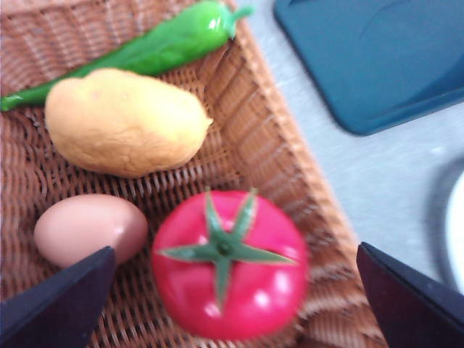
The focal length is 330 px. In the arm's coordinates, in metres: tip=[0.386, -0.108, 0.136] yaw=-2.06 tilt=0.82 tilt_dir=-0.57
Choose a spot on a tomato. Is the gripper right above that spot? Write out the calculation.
Tomato: pixel (230, 264)
Going straight down, the gripper lands at: (233, 269)
Offset right in the image: about -0.001 m
Offset up in the image: about 0.003 m
Image right, in the arm's axes = (cos(yaw), sin(yaw)) = (cos(-2.06), sin(-2.06)) = (-0.470, -0.883)
Image up, in the arm's axes = (-sin(yaw), cos(yaw)) = (0.883, -0.470)
Move = offset right * image right + offset up * image up = -0.001 * (-0.470, -0.883) + 0.003 * (0.883, -0.470) = (0.003, -0.001) m
Goal = tip + move = (0.386, -0.108) + (0.003, -0.001) = (0.389, -0.109) m
Distance to move = sqrt(0.003^2 + (-0.001)^2) = 0.003 m
Lined up (within 0.02 m)? 0.003 < 0.02, so yes
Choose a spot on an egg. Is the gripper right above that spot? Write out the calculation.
Egg: pixel (88, 228)
Going straight down, the gripper lands at: (233, 269)
Offset right in the image: about -0.079 m
Offset up in the image: about 0.026 m
Image right, in the arm's axes = (cos(yaw), sin(yaw)) = (cos(-2.06), sin(-2.06)) = (-0.470, -0.883)
Image up, in the arm's axes = (-sin(yaw), cos(yaw)) = (0.883, -0.470)
Move = offset right * image right + offset up * image up = -0.079 * (-0.470, -0.883) + 0.026 * (0.883, -0.470) = (0.060, 0.058) m
Goal = tip + move = (0.386, -0.108) + (0.060, 0.058) = (0.446, -0.050) m
Distance to move = sqrt(0.060^2 + 0.058^2) = 0.083 m
Lined up (within 0.02 m)? 0.083 >= 0.02, so no
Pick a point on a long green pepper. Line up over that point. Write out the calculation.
Long green pepper: pixel (138, 51)
Going straight down, the gripper lands at: (233, 269)
Offset right in the image: about -0.066 m
Offset up in the image: about 0.150 m
Image right, in the arm's axes = (cos(yaw), sin(yaw)) = (cos(-2.06), sin(-2.06)) = (-0.470, -0.883)
Image up, in the arm's axes = (-sin(yaw), cos(yaw)) = (0.883, -0.470)
Move = offset right * image right + offset up * image up = -0.066 * (-0.470, -0.883) + 0.150 * (0.883, -0.470) = (0.163, -0.012) m
Goal = tip + move = (0.386, -0.108) + (0.163, -0.012) = (0.549, -0.120) m
Distance to move = sqrt(0.163^2 + (-0.012)^2) = 0.163 m
Lined up before the move (within 0.02 m)? 0.163 >= 0.02, so no
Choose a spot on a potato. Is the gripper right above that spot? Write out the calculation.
Potato: pixel (124, 121)
Going straight down, the gripper lands at: (233, 269)
Offset right in the image: about -0.062 m
Offset up in the image: about 0.082 m
Image right, in the arm's axes = (cos(yaw), sin(yaw)) = (cos(-2.06), sin(-2.06)) = (-0.470, -0.883)
Image up, in the arm's axes = (-sin(yaw), cos(yaw)) = (0.883, -0.470)
Move = offset right * image right + offset up * image up = -0.062 * (-0.470, -0.883) + 0.082 * (0.883, -0.470) = (0.102, 0.016) m
Goal = tip + move = (0.386, -0.108) + (0.102, 0.016) = (0.488, -0.092) m
Distance to move = sqrt(0.102^2 + 0.016^2) = 0.103 m
Lined up (within 0.02 m)? 0.103 >= 0.02, so no
